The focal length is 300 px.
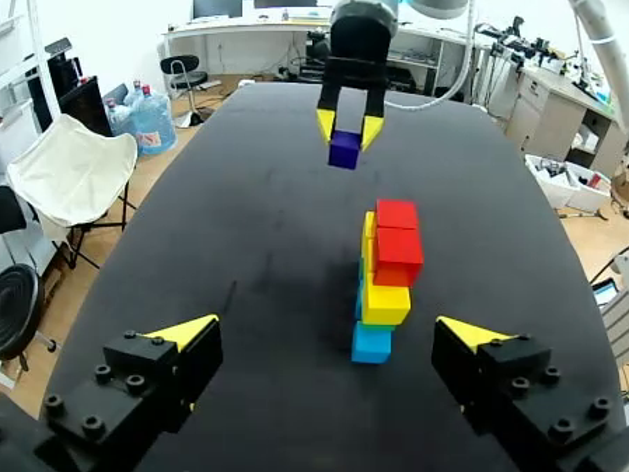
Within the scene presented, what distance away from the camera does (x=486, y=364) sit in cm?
6.5

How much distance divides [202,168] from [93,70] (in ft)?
6.927

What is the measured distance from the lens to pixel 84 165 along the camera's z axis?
1075 millimetres

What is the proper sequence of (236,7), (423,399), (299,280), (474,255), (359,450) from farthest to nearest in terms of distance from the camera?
(236,7), (474,255), (299,280), (423,399), (359,450)

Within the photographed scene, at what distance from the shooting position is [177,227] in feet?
1.195

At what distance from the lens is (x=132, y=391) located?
2.20 inches

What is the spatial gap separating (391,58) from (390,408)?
9.197 ft

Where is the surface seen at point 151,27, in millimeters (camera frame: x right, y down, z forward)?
(-1550, -1890, 1915)

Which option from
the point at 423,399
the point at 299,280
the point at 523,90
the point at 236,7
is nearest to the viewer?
the point at 423,399

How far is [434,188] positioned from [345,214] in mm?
161

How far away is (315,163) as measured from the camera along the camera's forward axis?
0.467 meters

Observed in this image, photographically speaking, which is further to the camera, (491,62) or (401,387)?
(491,62)

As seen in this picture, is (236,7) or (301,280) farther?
(236,7)

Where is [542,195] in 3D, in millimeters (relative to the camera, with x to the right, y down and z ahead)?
(431, -68, 432)

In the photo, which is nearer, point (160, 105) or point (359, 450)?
point (359, 450)

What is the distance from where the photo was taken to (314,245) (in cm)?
35.2

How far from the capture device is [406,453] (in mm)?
194

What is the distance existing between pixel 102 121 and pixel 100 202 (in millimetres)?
732

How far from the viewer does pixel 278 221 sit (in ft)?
1.237

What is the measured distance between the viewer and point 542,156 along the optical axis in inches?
62.43

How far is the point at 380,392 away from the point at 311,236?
20.1cm

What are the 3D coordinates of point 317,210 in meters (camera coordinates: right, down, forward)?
(0.004, -0.034, 0.393)

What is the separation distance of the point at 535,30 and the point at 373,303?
3.278 m
